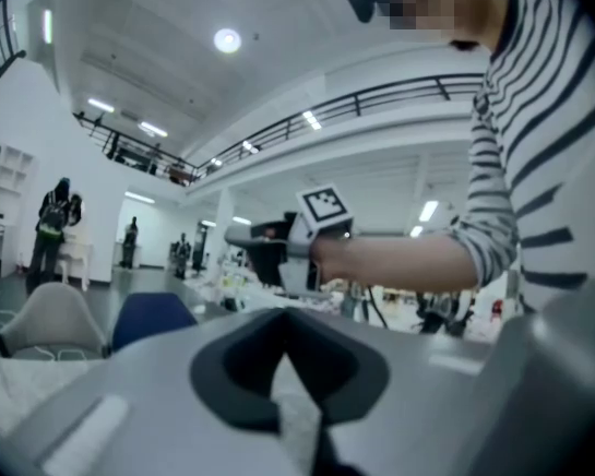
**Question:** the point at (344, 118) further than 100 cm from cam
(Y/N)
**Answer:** Y.

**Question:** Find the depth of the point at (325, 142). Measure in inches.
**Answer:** 77 in, roughly.

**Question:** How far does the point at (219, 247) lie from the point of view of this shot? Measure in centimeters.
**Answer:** The camera is 291 cm from the point at (219, 247).

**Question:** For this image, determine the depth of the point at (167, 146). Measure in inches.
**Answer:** 238 in.

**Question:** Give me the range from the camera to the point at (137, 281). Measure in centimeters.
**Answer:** I'd estimate 276 cm.

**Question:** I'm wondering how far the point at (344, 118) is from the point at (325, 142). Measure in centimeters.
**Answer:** That's roughly 78 cm.

